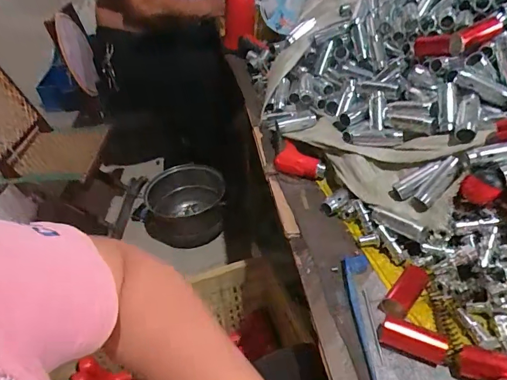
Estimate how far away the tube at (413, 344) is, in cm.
41.1
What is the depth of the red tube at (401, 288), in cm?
45.9
